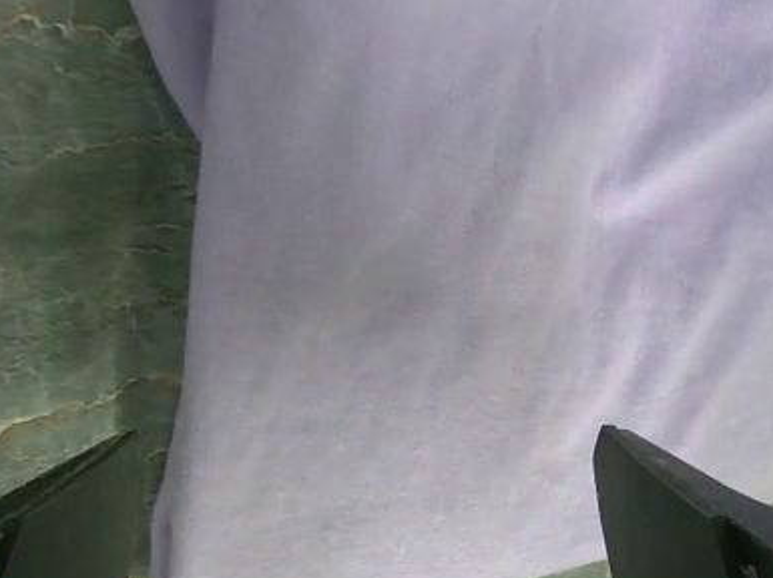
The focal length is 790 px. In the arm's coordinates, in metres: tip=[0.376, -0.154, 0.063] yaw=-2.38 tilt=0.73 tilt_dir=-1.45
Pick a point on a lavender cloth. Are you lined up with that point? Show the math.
Lavender cloth: at (581, 149)
Spot straight below the gripper: (326, 417)
Error right in the image: about 0.065 m
Error up in the image: about 0.052 m
Image right, in the arm's axes = (cos(yaw), sin(yaw)) = (cos(-2.38), sin(-2.38)) = (-0.724, -0.690)
Image up, in the arm's axes = (-sin(yaw), cos(yaw)) = (0.690, -0.724)
Move = error right * image right + error up * image up = 0.065 * (-0.724, -0.690) + 0.052 * (0.690, -0.724) = (-0.011, -0.082) m
Target = tip + move = (0.376, -0.154) + (-0.011, -0.082) = (0.365, -0.236) m
Distance to move = sqrt((-0.011)^2 + (-0.082)^2) = 0.083 m
Lined up (within 0.02 m)? 0.083 >= 0.02, so no
